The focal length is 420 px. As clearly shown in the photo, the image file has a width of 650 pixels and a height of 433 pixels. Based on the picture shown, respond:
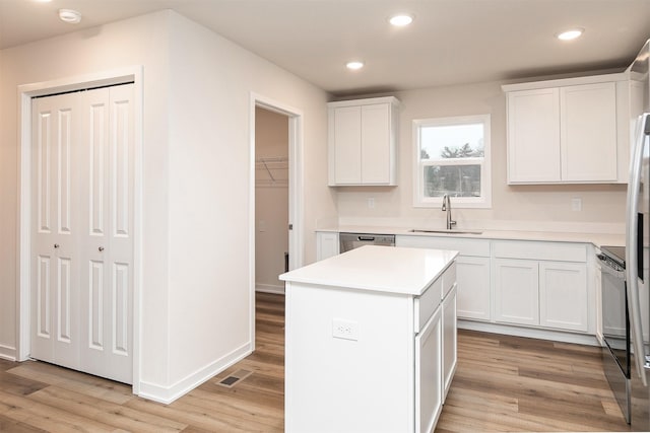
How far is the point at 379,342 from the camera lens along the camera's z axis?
1817mm

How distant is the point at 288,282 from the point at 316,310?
20 centimetres

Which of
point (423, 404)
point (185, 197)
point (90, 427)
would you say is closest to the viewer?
point (423, 404)

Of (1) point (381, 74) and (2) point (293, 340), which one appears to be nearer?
(2) point (293, 340)

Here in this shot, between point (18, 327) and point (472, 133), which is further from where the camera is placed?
point (472, 133)

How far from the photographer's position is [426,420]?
1.92m

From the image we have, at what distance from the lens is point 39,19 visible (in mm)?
2760

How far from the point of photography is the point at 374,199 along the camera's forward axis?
5004 mm

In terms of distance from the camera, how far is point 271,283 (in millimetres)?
5594

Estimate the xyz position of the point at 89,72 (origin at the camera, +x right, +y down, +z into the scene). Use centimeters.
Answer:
(-162, -99, 289)

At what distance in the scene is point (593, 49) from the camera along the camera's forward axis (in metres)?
3.40

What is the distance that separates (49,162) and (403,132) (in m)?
3.44

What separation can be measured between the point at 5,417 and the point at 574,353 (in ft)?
13.1

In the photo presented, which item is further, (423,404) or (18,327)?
(18,327)

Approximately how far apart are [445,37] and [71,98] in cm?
278

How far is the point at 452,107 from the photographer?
4547 mm

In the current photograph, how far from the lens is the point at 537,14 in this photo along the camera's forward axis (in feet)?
9.04

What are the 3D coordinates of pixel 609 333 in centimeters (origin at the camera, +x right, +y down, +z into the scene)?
(177, 73, 262)

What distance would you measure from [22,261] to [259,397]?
2179 mm

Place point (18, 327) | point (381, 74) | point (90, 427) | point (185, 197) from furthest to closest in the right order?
point (381, 74), point (18, 327), point (185, 197), point (90, 427)

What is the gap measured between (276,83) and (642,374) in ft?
10.8

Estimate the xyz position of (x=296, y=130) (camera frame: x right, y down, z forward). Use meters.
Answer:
(-0.29, -0.86, 4.19)

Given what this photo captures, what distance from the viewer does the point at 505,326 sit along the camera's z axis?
3.88m
